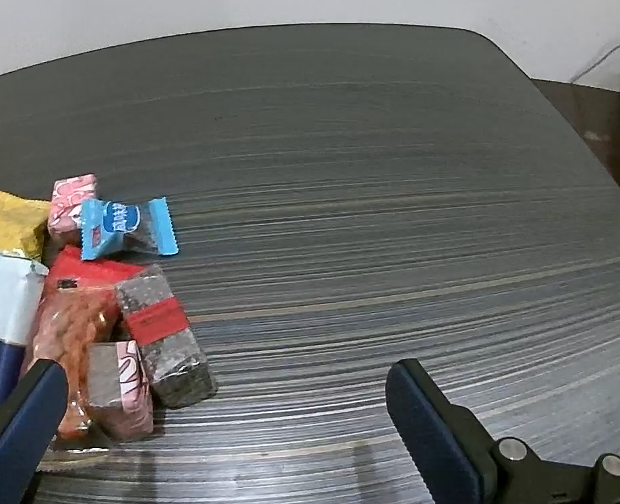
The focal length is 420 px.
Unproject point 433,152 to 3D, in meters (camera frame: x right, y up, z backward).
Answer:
(0.101, 0.078, -0.318)

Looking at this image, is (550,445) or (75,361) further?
(550,445)

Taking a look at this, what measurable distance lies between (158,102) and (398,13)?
0.332 meters

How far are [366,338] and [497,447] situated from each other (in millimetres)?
147

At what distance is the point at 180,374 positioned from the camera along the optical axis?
0.169 meters

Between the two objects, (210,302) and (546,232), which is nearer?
(210,302)

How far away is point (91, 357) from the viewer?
0.504 ft

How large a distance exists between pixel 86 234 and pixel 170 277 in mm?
59

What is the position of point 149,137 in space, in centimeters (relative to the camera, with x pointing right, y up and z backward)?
(-12.9, 9.5, -31.4)

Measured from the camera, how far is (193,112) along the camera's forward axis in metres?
0.338

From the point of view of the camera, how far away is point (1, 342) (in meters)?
0.164

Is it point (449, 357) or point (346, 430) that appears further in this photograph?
point (449, 357)

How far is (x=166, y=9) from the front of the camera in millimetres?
410

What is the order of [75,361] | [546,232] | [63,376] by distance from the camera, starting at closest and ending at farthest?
[63,376] < [75,361] < [546,232]

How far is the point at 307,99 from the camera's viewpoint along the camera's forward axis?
0.354 m

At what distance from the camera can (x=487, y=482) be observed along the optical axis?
0.216 ft

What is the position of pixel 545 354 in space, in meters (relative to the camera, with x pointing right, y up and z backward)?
(0.145, -0.060, -0.217)

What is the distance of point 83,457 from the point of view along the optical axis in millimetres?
154

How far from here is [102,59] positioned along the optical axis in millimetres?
407

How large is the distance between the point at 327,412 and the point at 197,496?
7.4 cm

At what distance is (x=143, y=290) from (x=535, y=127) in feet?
1.242

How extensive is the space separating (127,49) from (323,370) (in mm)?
432

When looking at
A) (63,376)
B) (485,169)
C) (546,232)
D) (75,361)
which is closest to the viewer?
(63,376)
